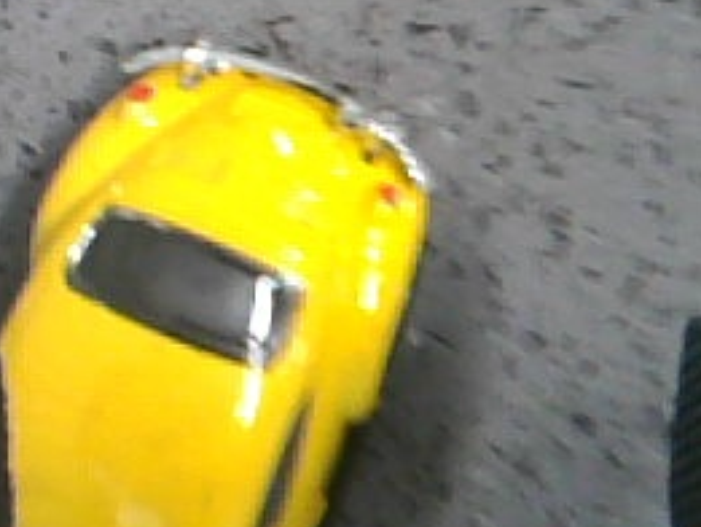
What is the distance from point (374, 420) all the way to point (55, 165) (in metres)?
0.056

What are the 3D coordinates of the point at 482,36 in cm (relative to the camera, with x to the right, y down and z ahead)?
(1.7, -2.9, 16.7)

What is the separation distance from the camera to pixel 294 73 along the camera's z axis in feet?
0.570

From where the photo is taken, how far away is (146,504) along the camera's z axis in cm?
15.0

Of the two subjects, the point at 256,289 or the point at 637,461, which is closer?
the point at 256,289

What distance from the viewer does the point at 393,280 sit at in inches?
6.34

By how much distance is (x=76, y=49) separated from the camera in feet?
0.592

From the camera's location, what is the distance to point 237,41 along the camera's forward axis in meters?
0.175

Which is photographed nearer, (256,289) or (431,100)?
(256,289)

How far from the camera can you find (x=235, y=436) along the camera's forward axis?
148 millimetres

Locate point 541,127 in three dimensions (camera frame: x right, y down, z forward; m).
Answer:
(0.025, -0.017, 0.169)

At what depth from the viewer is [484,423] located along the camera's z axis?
7.06 inches

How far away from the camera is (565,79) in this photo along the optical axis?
16.6cm

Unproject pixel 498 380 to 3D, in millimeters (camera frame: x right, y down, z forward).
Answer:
(20, 15, 177)

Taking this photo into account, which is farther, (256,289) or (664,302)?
(664,302)

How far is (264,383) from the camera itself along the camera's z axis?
149mm

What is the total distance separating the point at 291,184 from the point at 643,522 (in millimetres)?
66

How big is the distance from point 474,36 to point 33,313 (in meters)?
0.064

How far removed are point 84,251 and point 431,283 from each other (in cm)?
4.8

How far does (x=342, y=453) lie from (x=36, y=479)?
0.047 meters

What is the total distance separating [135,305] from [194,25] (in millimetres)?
46
